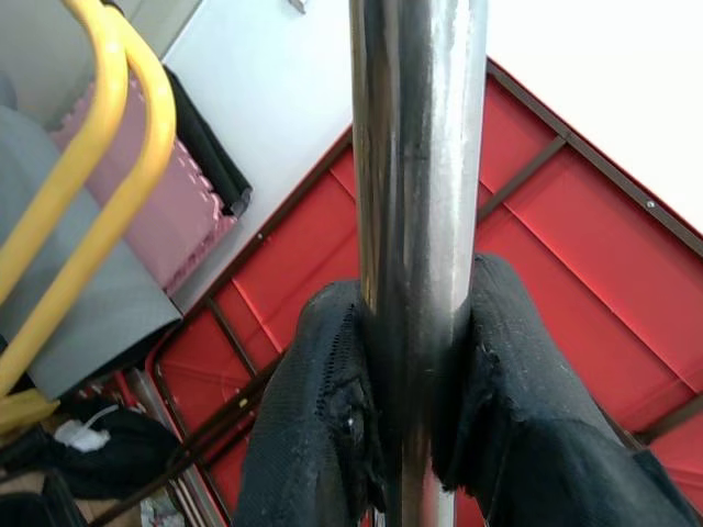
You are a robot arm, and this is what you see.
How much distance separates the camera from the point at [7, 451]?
roughly 82.1 cm
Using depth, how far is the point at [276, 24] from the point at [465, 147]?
roughly 103.6 cm
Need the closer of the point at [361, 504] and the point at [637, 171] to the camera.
the point at [361, 504]
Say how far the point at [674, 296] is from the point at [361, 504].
roughly 63.2 cm
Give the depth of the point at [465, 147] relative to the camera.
roughly 6.3 cm
